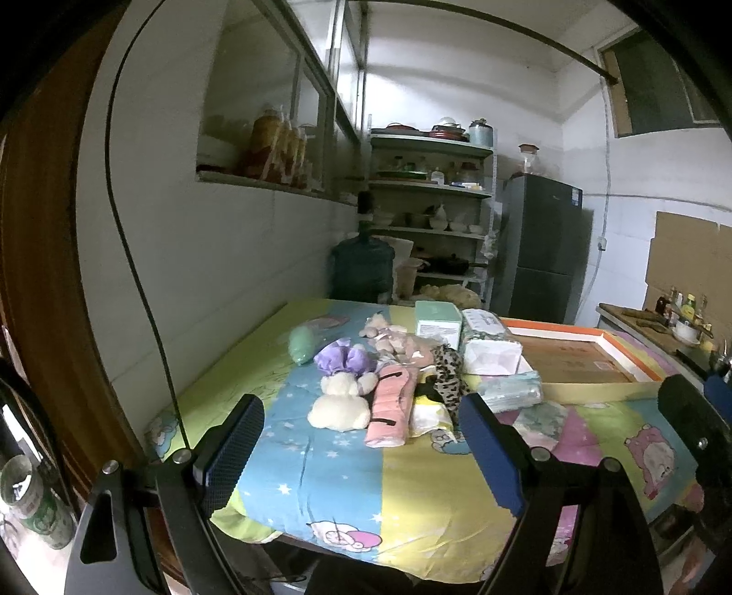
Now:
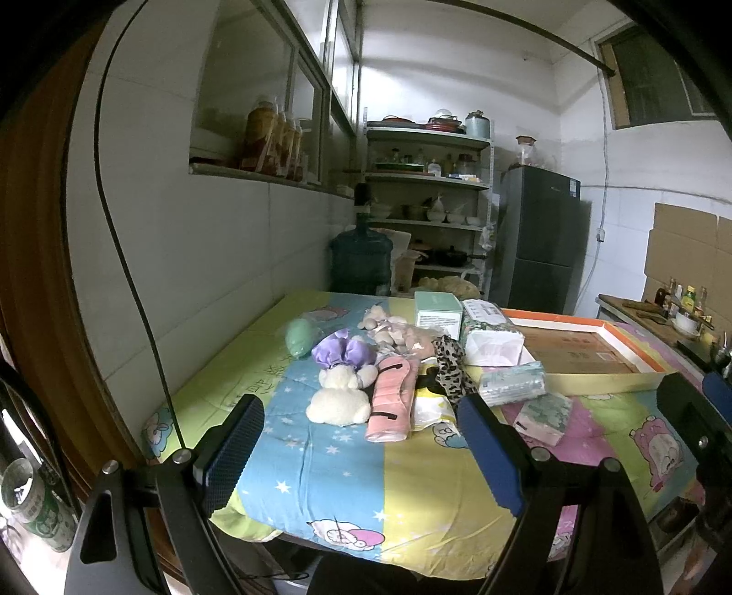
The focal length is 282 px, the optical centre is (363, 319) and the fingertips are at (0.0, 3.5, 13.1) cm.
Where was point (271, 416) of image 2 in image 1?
[273, 421]
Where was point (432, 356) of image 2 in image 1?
[431, 364]
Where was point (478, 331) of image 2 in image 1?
[477, 341]
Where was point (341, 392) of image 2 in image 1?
[342, 398]
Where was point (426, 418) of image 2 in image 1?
[424, 425]
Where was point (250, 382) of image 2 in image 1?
[252, 387]
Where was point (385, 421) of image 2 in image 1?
[384, 427]
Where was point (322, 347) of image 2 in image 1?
[324, 354]
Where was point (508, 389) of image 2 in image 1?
[505, 397]
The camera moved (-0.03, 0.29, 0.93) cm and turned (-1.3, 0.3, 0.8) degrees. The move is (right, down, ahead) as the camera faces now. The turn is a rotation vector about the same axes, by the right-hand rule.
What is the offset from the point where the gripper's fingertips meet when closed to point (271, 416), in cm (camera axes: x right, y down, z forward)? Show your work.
Same point in image 1: (273, 421)
Lens distortion: small
Without the rotation = (273, 421) rotated by (1.3, -0.3, -0.8) degrees = (273, 415)
Parallax in x = 273 − 271 = 2 px, too small to triangulate
Depth by eye ≈ 26.6 cm
Right of the camera ≈ -9.4 cm
Down from the camera ≈ 10.0 cm
Offset = (right, down, depth) − fingertips = (-9.4, 10.0, 26.6) − (0.0, 3.5, 13.1) = (-9.4, 6.5, 13.5) cm
Would closing now pinch that exact spot? no
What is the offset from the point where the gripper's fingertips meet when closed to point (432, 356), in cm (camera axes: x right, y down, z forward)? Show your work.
Same point in image 1: (431, 364)
Lens distortion: small
Without the rotation = (431, 364) rotated by (1.3, -0.3, -0.8) degrees = (430, 356)
Parallax in x = 430 − 432 = -2 px, too small to triangulate
Depth by eye ≈ 34.1 cm
Right of the camera ≈ 8.6 cm
Down from the camera ≈ 4.6 cm
Offset = (right, down, depth) − fingertips = (8.6, 4.6, 34.1) − (0.0, 3.5, 13.1) = (8.6, 1.1, 21.0) cm
Would closing now pinch that exact spot? no
